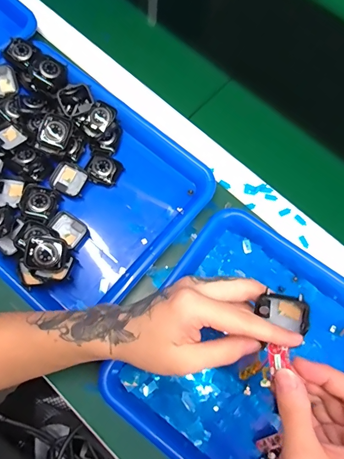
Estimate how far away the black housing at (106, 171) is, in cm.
44.0
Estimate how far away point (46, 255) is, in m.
0.371
